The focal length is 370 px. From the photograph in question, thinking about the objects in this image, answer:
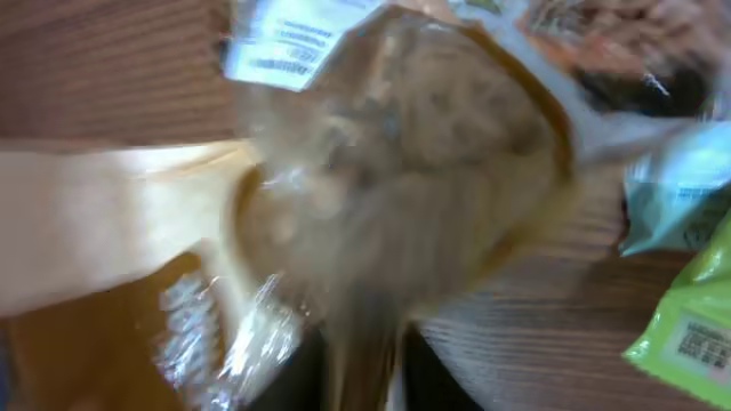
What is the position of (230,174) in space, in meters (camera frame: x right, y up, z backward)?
(-0.074, 0.017, -0.207)

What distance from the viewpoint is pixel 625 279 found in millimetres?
168

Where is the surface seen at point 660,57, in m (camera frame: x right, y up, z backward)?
(0.122, 0.060, -0.150)

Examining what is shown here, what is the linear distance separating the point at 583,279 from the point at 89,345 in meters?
0.312

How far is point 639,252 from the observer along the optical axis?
0.165 meters

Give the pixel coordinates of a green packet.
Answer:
(685, 331)

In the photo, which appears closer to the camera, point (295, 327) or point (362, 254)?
point (362, 254)

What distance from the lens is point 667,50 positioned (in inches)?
5.87

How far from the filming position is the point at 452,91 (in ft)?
0.548

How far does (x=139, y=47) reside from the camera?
21.2cm

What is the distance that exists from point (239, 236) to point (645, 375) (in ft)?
0.713

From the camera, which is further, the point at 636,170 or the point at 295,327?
the point at 295,327

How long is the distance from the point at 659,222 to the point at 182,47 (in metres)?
0.243

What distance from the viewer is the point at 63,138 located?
0.783 feet

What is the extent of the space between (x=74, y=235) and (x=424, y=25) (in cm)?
26.3

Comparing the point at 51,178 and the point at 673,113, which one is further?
the point at 51,178

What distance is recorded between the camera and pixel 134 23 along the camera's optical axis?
8.29 inches

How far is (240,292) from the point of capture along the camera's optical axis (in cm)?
21.9
